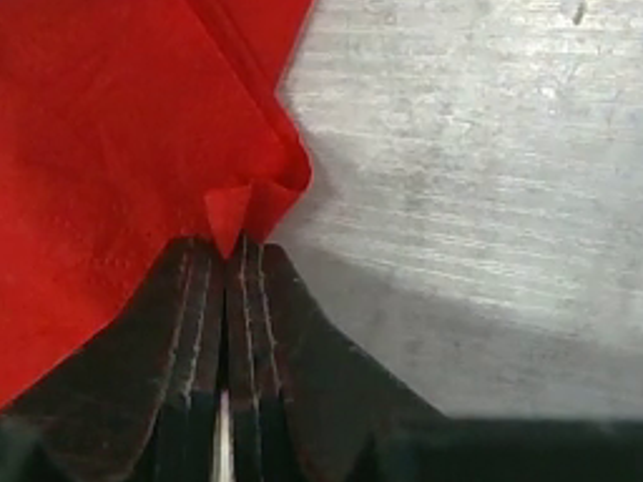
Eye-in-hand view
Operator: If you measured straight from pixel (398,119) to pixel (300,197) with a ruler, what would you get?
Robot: 2.0 cm
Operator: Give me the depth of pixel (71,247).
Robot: 15.1 cm
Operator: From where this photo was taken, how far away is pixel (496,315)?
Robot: 15.0 cm
